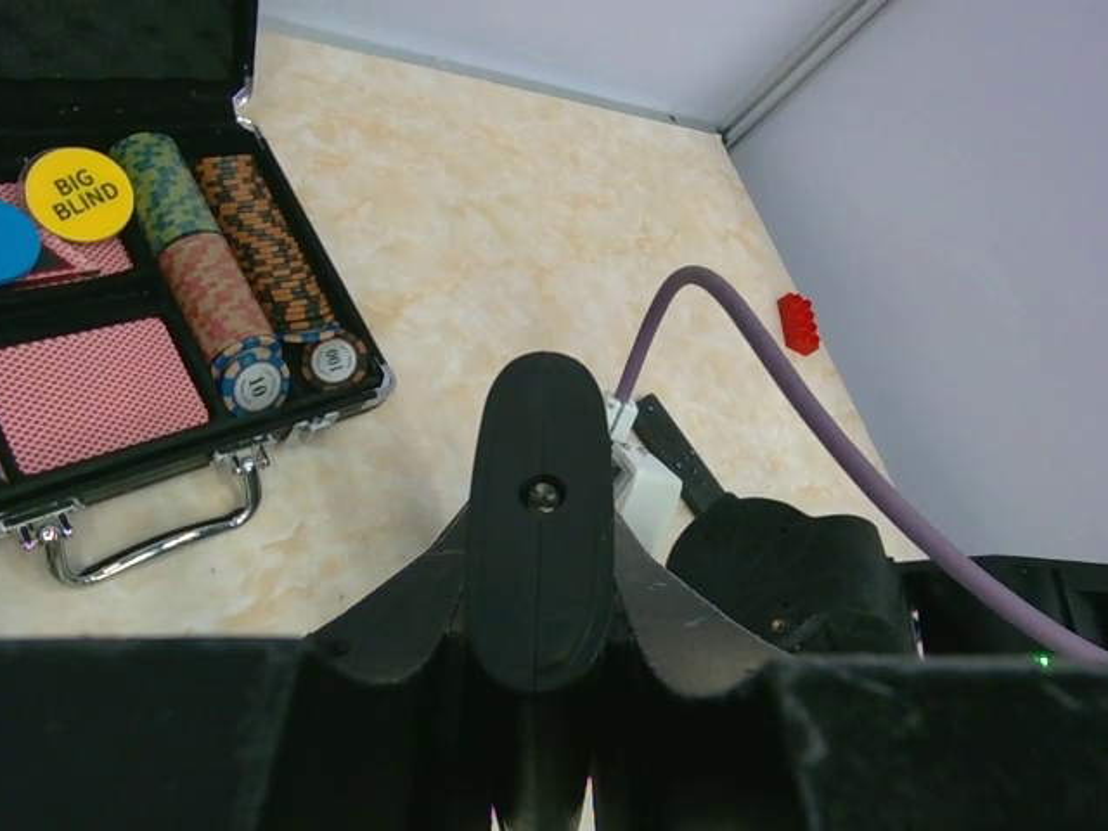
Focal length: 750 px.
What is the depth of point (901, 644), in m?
0.236
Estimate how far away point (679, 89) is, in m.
0.875
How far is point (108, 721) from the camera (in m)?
0.035
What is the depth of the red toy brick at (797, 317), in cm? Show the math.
True span ≈ 7.1 cm
Edges: (792, 292), (805, 355)
Apparent span = √((805 - 792)² + (355 - 292)²) = 64 px
Depth = focal length · true span / apparent span = 750 · 7.1 / 64 = 83.2 cm
